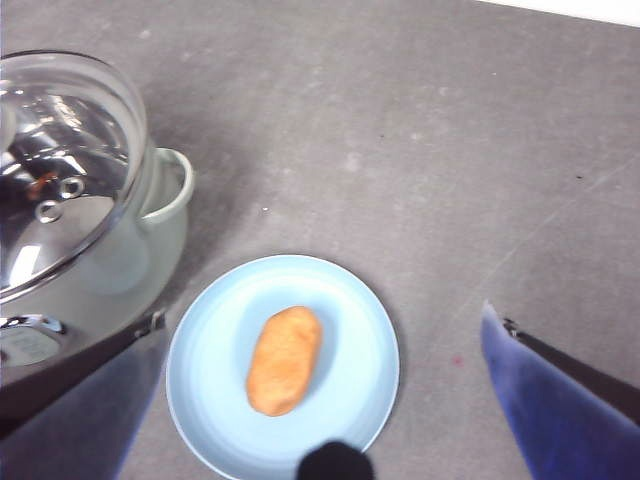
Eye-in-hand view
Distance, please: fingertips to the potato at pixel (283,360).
My estimate: 23.6 cm.

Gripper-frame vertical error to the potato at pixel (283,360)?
It's 14.6 cm down in the gripper's frame.

